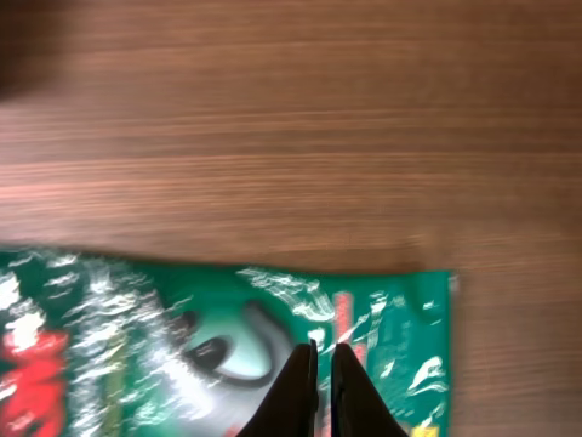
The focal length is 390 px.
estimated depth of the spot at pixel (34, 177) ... 24.1 cm
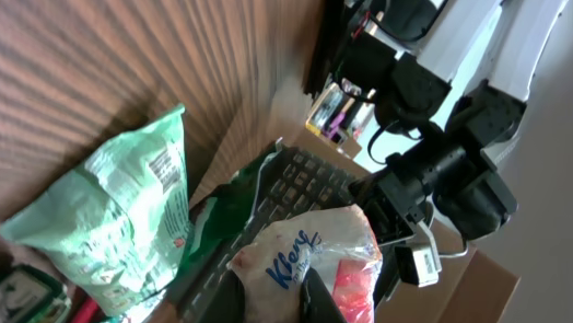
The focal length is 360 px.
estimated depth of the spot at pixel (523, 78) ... 42.6 cm
